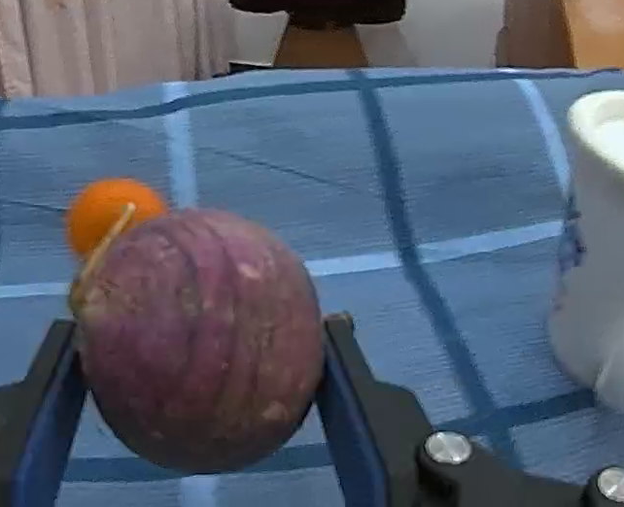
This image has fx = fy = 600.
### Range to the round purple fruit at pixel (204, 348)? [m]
Roughly 0.093 m from the viewpoint.

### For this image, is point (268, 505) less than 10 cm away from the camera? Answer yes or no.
No

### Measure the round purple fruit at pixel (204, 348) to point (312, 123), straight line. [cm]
Roughly 23.1 cm.

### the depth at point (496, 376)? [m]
About 0.230 m from the camera.

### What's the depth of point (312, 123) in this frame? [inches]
That's 12.1 in.

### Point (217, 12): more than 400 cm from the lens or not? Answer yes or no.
No

